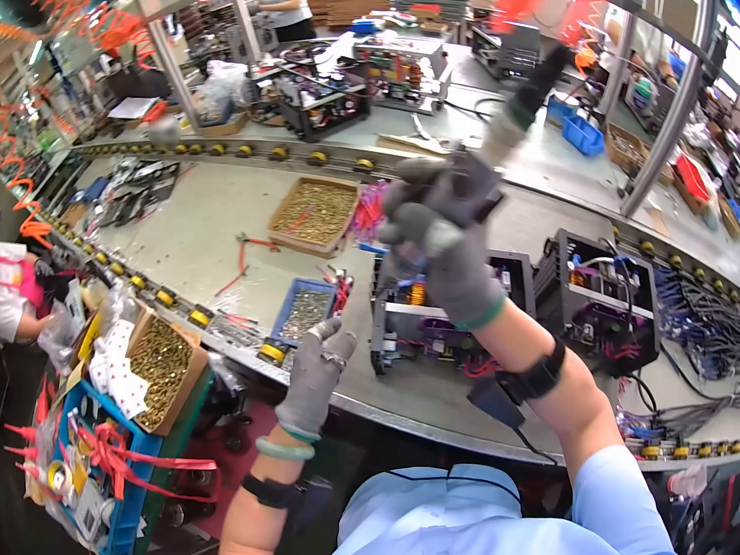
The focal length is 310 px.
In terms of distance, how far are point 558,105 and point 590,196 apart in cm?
37.7

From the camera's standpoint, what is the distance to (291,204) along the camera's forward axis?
2.572 ft

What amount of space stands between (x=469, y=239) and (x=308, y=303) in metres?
0.501

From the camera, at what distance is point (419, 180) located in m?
0.214

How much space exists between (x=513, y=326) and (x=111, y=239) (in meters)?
1.291

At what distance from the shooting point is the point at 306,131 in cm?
77.6

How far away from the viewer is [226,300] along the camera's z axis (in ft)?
2.275

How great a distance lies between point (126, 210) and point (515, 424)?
4.411 ft

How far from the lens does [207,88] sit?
1008 millimetres

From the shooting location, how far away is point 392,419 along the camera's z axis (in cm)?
46.4

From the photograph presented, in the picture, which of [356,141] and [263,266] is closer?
[263,266]

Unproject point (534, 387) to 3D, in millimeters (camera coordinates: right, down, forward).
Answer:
(158, 105, 247)

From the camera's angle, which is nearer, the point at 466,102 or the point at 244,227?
the point at 244,227

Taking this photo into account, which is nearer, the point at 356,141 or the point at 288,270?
the point at 288,270

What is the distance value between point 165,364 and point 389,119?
0.900m

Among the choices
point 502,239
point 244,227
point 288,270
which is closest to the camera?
point 502,239

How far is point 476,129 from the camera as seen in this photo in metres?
0.847

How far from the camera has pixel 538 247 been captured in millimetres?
589

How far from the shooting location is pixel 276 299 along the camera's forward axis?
2.245 ft

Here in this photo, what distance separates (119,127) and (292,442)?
194.6 cm

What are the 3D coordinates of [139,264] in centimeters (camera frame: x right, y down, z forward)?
(-74.3, -4.0, 78.0)

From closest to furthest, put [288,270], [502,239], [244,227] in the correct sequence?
[502,239] < [288,270] < [244,227]

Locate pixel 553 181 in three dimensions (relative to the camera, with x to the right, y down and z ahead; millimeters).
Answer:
(518, -265, 713)
